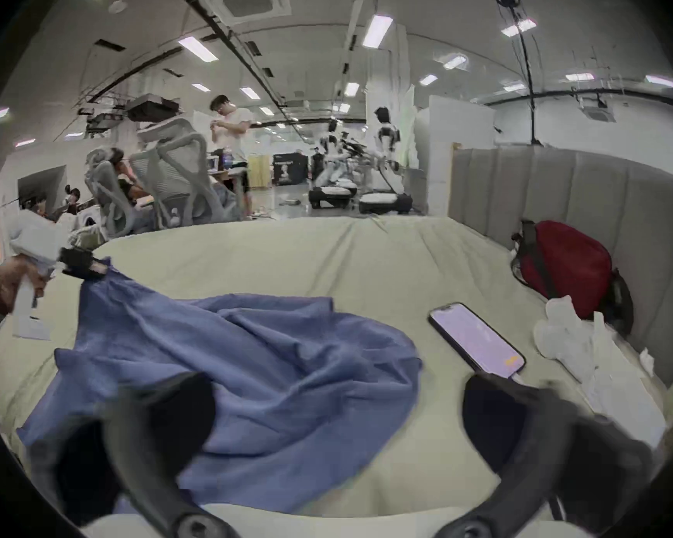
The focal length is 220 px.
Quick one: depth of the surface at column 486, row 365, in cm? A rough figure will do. About 22 cm from the camera.
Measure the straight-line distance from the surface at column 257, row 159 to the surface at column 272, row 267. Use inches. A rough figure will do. Straight line: 290 in.
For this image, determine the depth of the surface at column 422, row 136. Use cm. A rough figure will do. The surface at column 422, row 136 sits about 260 cm away.
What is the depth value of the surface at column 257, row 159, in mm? About 6410 mm from the camera.
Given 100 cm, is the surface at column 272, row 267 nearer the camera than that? Yes.
